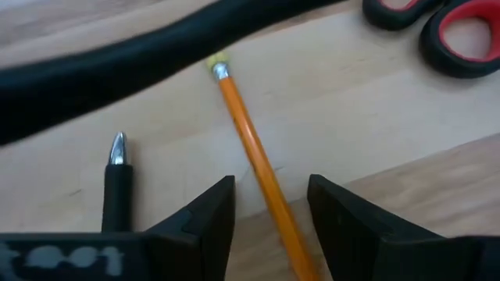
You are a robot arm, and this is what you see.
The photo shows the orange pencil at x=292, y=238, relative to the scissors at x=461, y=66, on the left.
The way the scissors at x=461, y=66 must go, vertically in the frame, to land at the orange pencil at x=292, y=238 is down.
